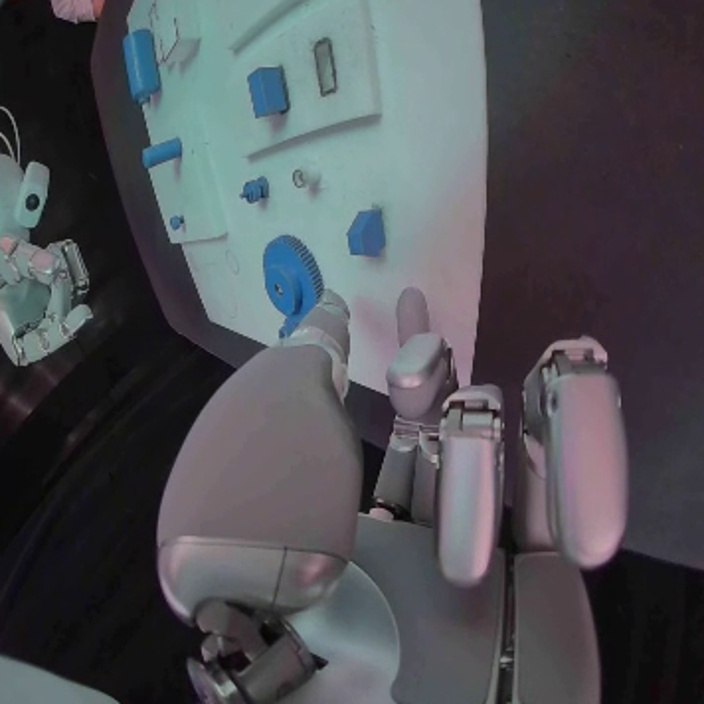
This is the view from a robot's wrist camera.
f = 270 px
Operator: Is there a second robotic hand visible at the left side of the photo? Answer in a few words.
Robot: Yes, there is
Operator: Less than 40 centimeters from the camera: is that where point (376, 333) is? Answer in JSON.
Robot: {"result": true}
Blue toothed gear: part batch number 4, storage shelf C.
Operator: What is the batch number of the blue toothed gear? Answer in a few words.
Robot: Batch number 4
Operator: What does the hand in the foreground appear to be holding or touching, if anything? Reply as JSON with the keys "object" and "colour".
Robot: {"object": "toothed gear", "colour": "blue"}
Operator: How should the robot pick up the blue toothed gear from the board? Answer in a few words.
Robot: Grip it gently by opposite edges
